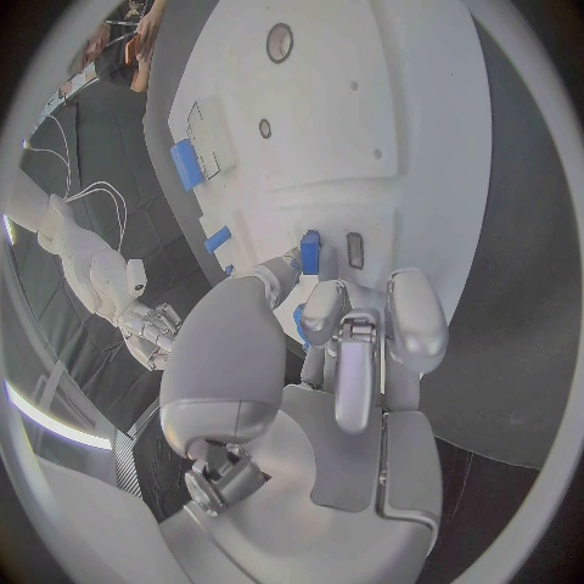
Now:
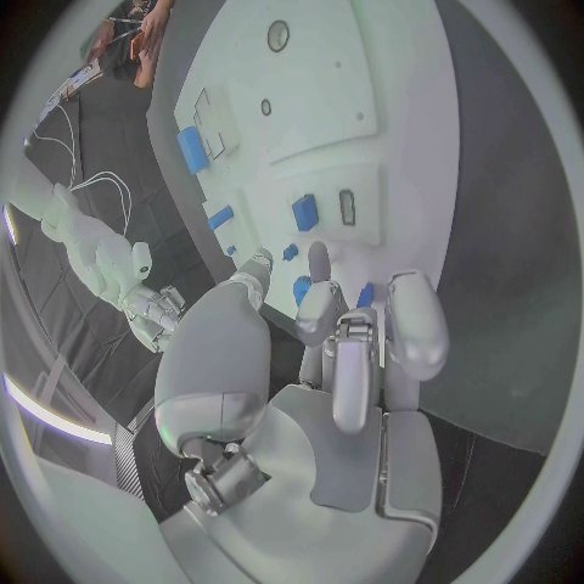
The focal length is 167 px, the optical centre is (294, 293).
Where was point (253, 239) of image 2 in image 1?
[252, 262]
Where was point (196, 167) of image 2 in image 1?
[191, 183]
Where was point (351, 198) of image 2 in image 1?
[359, 242]
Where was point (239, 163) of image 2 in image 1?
[236, 184]
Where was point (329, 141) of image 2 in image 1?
[338, 177]
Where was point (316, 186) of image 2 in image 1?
[322, 223]
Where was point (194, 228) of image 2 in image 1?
[191, 238]
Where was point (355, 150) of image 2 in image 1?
[369, 189]
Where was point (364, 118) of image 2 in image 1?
[383, 157]
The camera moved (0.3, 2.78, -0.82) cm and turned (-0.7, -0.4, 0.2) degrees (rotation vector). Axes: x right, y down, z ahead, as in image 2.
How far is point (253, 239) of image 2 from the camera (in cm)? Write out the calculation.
In image 1: (252, 262)
Lens distortion: too large to triangulate
Depth by eye ~ 24.3 cm
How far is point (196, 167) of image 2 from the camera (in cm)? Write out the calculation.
In image 1: (191, 183)
Lens distortion: too large to triangulate
Depth by eye ~ 20.2 cm
